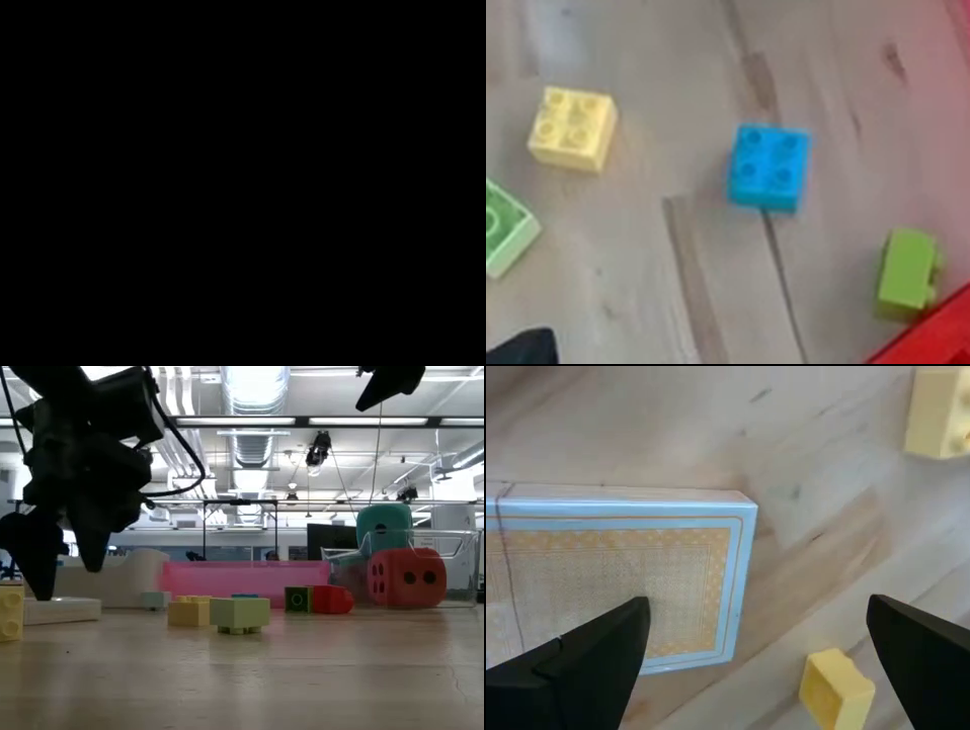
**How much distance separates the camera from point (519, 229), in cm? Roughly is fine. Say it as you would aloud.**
thirty-six centimetres

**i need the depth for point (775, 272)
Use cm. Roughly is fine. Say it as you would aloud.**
thirty-seven centimetres

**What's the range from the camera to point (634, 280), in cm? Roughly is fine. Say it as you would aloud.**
thirty-seven centimetres

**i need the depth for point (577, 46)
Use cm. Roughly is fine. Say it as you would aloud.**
forty-two centimetres

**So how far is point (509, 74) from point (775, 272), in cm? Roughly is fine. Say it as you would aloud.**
seventeen centimetres

